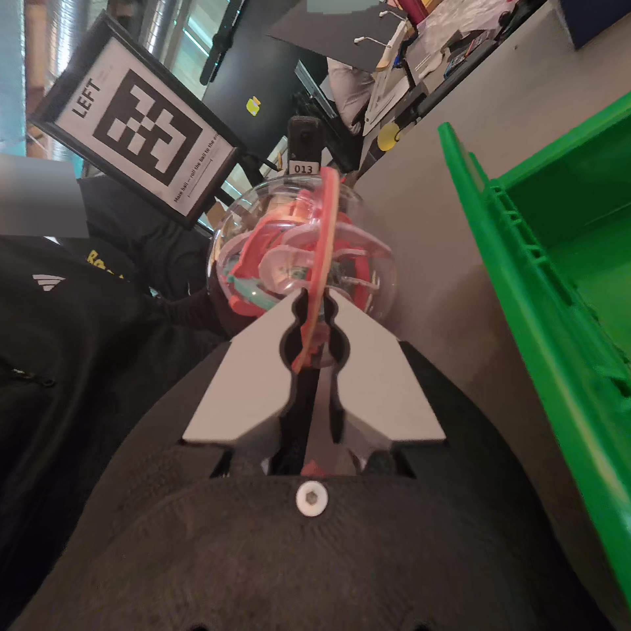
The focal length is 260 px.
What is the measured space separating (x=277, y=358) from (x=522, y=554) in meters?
0.069

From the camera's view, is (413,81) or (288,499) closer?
(288,499)

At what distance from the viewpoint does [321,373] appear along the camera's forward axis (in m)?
0.271

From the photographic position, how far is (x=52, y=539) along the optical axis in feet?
0.530

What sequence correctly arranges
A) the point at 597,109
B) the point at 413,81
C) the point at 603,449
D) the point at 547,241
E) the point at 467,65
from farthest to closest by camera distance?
the point at 413,81, the point at 467,65, the point at 597,109, the point at 547,241, the point at 603,449

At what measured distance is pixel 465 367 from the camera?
16.2cm

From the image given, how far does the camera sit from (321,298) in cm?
13.6

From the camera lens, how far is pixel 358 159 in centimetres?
200.1

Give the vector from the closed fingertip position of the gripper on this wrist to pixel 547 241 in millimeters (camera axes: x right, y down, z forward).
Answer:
(143, -31, 11)

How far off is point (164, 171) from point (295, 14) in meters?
0.565

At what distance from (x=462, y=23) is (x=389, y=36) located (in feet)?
0.979

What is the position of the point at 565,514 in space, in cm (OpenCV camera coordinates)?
(9.5, 7.6, 10.1)

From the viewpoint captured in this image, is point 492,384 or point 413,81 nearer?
point 492,384

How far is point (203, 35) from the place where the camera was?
12.518 feet

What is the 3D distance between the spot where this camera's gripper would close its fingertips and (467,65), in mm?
546

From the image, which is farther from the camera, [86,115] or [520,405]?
[86,115]

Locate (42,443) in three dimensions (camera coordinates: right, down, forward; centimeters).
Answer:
(-17.9, 8.4, 17.4)

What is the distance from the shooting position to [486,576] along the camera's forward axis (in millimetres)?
41

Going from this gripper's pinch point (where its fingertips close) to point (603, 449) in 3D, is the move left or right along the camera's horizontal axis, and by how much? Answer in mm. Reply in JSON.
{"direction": "right", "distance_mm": 40}

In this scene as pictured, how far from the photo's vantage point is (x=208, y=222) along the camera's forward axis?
1.527 m

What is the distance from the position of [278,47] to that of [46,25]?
6.773 ft

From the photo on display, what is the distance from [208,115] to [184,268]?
0.974m

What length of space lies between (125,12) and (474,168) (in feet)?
17.840

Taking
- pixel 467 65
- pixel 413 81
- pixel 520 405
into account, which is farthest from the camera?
pixel 413 81

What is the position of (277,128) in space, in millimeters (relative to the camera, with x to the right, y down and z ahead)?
(-473, -2309, 3272)

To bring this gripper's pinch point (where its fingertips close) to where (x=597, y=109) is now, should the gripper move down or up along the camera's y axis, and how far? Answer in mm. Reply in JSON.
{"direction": "up", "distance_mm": 136}

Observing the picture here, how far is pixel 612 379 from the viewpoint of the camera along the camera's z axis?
0.189 feet
